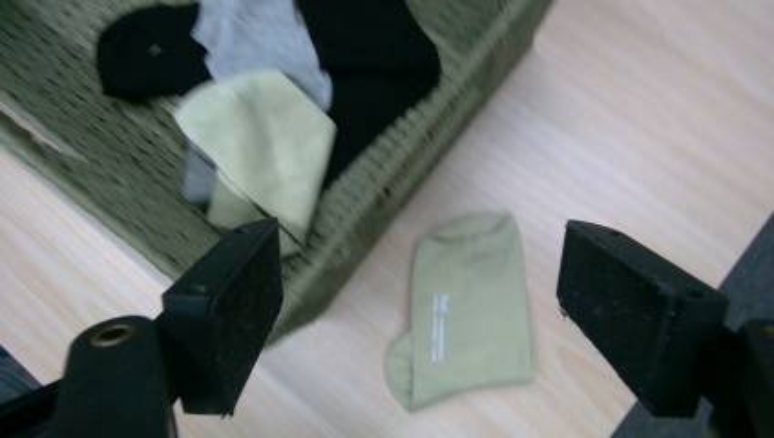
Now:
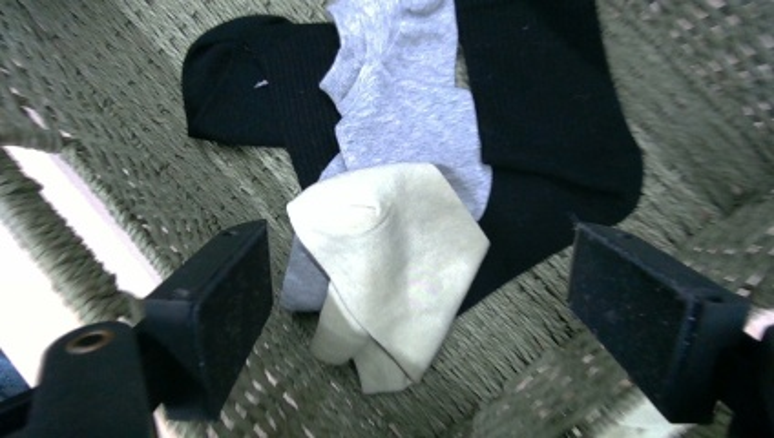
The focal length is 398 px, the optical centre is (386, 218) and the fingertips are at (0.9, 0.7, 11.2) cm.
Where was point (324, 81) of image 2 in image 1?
[196, 34]
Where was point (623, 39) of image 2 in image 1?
out of view
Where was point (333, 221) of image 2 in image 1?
[204, 114]
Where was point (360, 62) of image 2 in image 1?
[220, 18]
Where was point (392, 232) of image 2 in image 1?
[252, 117]
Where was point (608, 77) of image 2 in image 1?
out of view
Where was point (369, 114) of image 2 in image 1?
[231, 49]
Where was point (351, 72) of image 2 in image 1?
[215, 25]
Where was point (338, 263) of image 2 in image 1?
[215, 146]
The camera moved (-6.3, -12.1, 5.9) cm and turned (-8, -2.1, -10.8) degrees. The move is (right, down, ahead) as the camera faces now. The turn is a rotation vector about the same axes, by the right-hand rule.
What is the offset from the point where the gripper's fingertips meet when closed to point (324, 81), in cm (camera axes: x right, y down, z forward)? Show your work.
Match in image 1: (196, 34)
Lens distortion: small
Without the rotation = (196, 34) rotated by (8, 2.1, 10.8) degrees = (244, -69)
Shift in y = -69 − 81 = -150 px
Pixels from centre = -69 − 218 = -287 px
Depth = (focal length × move down − pixels from centre × move ahead) / shift = (398 × (-12.1) − (-287) × 5.9) / (-150) = (-4815.8 − (-1693.3)) / (-150) = -3122.5 / (-150) = 20.8 cm
Right of the camera = (x − centre x) × depth / focal length = (324 − 386) × 20.8 / 398 = -3.2 cm
Down from the camera = (y − centre y) × depth / focal length = (81 − 218) × 20.8 / 398 = -7.2 cm
Offset = (right, down, depth) − fingertips = (-3.2, -7.2, 20.8) − (0.9, 0.7, 11.2) = (-4.1, -7.9, 9.6) cm
Would the fingertips close on that exact spot? no
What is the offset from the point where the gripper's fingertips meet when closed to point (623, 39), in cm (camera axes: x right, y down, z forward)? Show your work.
Match in image 1: out of view, so can't triangulate
Depth by eye ≈ 21.1 cm
Right of the camera ≈ 12.7 cm
Down from the camera ≈ -9.6 cm
Offset = (right, down, depth) − fingertips = (12.7, -9.6, 21.1) − (0.9, 0.7, 11.2) = (11.8, -10.3, 9.9) cm
Would the fingertips close on that exact spot? no
